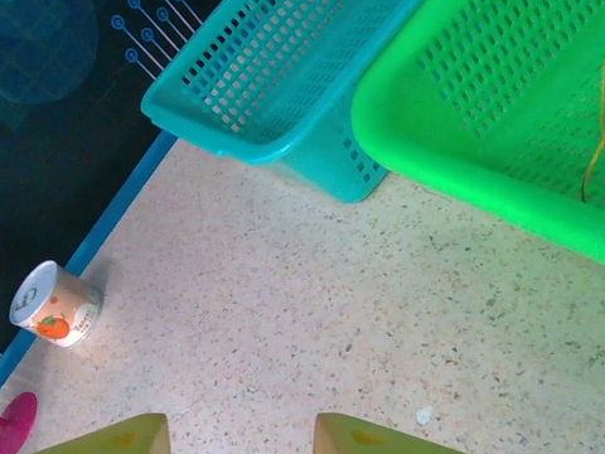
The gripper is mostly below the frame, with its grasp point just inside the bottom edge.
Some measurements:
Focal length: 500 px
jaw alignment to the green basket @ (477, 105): Right by 14.6 centimetres; up by 2.2 centimetres.
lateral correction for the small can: Left by 18.1 centimetres.
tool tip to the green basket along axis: 24.2 centimetres.
